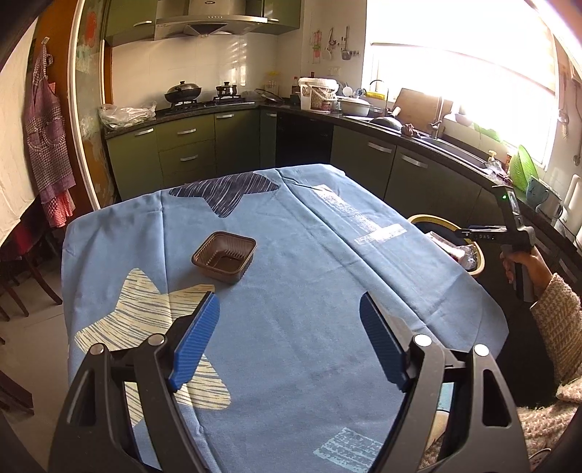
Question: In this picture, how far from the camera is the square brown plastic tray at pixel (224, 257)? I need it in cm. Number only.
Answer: 30.3

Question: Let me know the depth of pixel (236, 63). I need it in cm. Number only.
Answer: 170.7

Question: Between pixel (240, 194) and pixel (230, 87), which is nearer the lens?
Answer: pixel (240, 194)

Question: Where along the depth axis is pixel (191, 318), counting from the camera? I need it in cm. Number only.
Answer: 8.8

